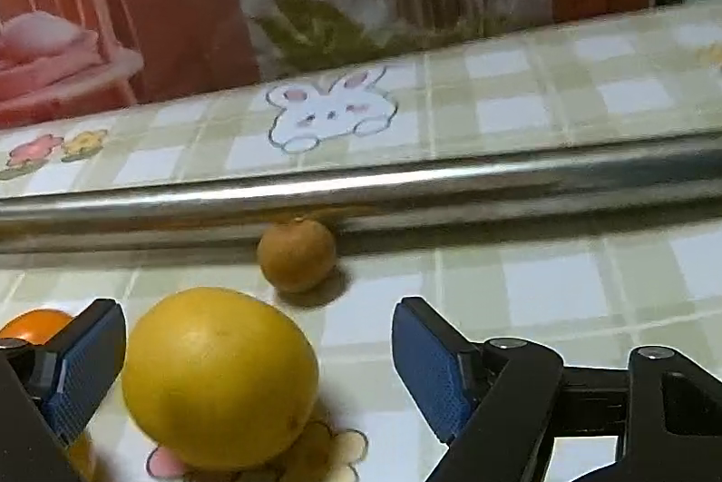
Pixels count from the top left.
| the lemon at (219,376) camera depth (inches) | 7 |
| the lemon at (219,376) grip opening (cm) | 6 |
